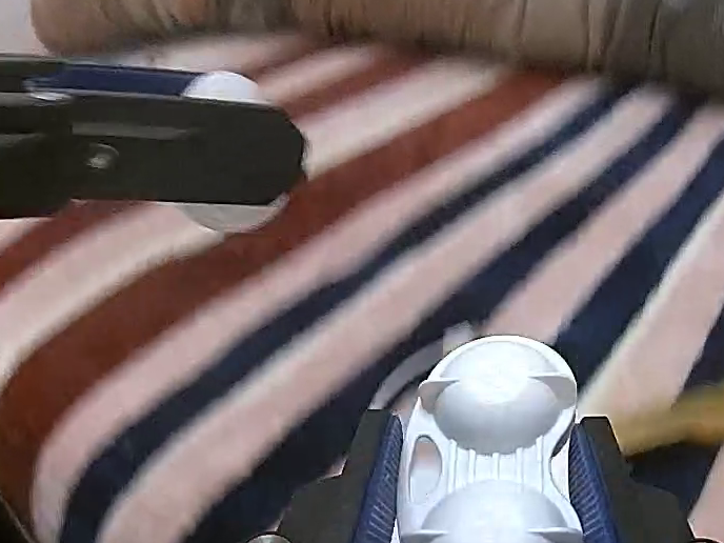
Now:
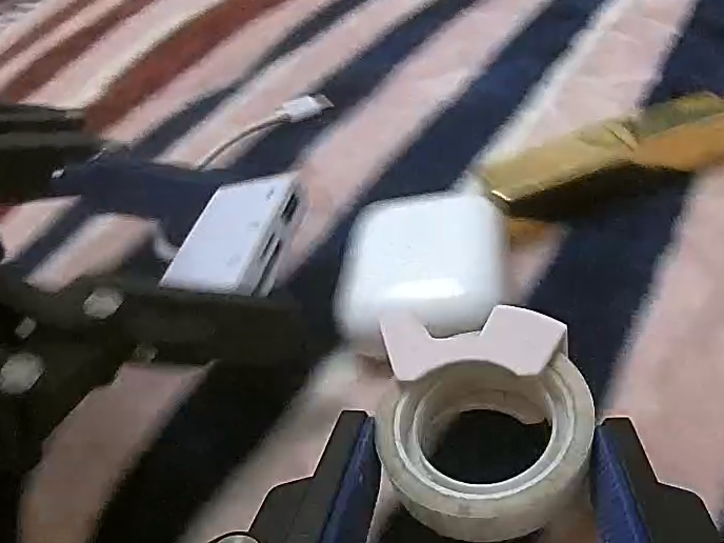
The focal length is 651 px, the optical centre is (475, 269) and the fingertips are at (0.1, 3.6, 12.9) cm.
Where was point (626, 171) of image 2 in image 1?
[679, 442]
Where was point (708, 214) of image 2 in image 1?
out of view
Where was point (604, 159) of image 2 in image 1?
[668, 434]
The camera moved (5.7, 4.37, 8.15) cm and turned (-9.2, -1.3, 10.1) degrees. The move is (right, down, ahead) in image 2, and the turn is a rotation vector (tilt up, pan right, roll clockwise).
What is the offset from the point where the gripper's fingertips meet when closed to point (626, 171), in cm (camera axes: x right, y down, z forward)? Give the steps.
Match in image 1: (679, 442)
Lens distortion: too large to triangulate
Depth ≈ 19.0 cm
Right of the camera ≈ 4.5 cm
Down from the camera ≈ -3.0 cm
Offset = (right, down, depth) − fingertips = (4.5, -3.0, 19.0) − (0.1, 3.6, 12.9) = (4.4, -6.6, 6.1) cm
Between the fingers? no
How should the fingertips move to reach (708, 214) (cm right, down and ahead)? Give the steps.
Match in image 1: out of view, so can't triangulate
Depth ≈ 18.4 cm
Right of the camera ≈ 6.9 cm
Down from the camera ≈ -1.7 cm
Offset = (right, down, depth) − fingertips = (6.9, -1.7, 18.4) − (0.1, 3.6, 12.9) = (6.8, -5.3, 5.5) cm
Between the fingers? no
